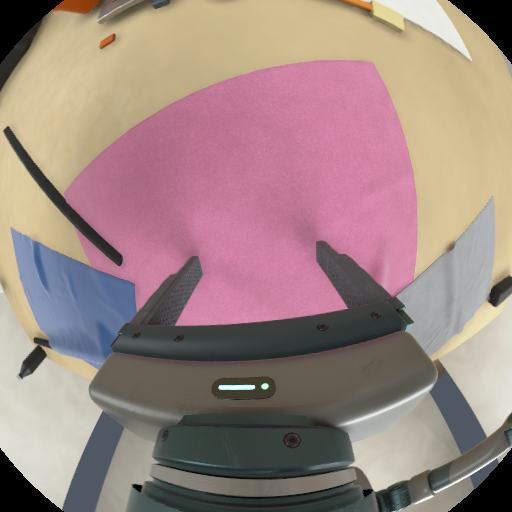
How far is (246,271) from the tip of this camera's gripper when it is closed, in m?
0.03

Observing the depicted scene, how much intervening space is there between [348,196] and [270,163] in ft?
0.32

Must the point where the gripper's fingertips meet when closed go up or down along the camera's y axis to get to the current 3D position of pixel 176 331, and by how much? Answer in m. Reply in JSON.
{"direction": "down", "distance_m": 0.030}

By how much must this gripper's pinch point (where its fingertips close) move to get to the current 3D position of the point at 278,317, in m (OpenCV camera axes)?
(0.030, 0.083, 0.050)

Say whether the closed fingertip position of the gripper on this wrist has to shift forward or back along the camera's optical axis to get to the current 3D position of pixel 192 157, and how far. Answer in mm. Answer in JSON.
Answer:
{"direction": "back", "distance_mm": 23}

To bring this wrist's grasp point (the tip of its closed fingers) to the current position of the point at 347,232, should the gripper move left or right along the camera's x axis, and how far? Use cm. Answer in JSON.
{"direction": "right", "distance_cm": 10.8}

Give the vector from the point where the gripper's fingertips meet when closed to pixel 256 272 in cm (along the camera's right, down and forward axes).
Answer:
(-0.1, 1.7, 2.5)

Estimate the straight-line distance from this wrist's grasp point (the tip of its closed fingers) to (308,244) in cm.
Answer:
6.3

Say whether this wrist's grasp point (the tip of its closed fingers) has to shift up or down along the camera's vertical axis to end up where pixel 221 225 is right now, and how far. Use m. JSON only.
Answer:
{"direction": "up", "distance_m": 0.037}

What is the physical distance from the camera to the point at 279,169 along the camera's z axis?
7.48 inches

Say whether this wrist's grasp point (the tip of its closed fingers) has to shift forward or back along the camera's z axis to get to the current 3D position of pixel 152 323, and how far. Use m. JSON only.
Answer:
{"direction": "back", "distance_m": 0.104}

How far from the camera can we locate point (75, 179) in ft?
0.60

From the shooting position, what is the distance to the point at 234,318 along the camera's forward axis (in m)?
0.26

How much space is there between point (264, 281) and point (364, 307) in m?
0.17

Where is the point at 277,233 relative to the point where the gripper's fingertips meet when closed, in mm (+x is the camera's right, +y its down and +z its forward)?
(23, -28, 7)

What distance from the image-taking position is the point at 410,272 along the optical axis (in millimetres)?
231

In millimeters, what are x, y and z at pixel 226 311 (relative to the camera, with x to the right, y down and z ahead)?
(-41, 76, 256)

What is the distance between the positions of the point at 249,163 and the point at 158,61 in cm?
20.0

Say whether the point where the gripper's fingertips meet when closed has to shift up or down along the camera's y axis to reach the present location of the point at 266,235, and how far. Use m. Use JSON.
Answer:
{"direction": "up", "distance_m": 0.026}

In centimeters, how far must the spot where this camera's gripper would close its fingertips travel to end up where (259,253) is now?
1.7
